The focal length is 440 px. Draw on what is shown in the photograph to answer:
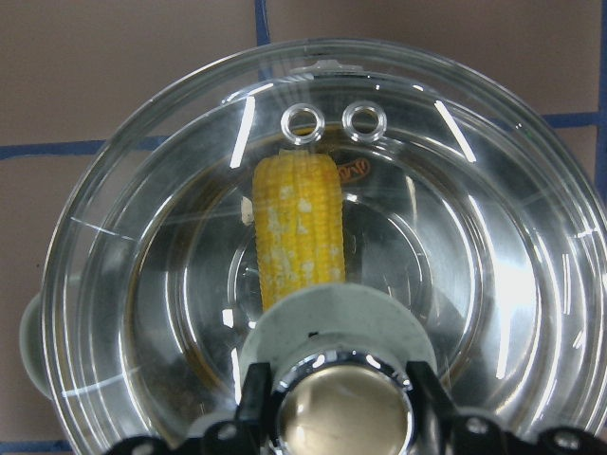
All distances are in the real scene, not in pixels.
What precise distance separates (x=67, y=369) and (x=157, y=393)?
4.8 cm

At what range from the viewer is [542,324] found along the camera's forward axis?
214mm

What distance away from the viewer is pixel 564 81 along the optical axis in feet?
1.021

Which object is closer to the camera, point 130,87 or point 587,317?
point 587,317

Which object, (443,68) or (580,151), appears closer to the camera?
(443,68)

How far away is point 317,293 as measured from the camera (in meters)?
0.160

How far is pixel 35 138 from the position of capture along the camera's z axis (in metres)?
0.323

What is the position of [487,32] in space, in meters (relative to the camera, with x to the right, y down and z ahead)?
(0.127, -0.136, 0.307)

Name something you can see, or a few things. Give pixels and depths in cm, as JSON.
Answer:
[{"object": "lid", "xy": [492, 237], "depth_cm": 23.9}, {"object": "corn", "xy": [294, 227], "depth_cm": 22.5}]

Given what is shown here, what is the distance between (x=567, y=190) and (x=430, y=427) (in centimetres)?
12.5

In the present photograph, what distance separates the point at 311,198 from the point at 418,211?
3.45 inches

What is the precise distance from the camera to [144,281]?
22.3 cm

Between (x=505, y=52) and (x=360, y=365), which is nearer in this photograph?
(x=360, y=365)

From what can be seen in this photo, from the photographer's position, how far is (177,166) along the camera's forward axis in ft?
0.663

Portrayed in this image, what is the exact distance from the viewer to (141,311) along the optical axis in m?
0.225

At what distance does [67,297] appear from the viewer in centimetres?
19.5

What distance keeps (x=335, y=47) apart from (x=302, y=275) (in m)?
0.110

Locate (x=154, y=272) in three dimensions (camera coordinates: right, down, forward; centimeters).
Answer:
(-7.8, 2.3, 22.8)
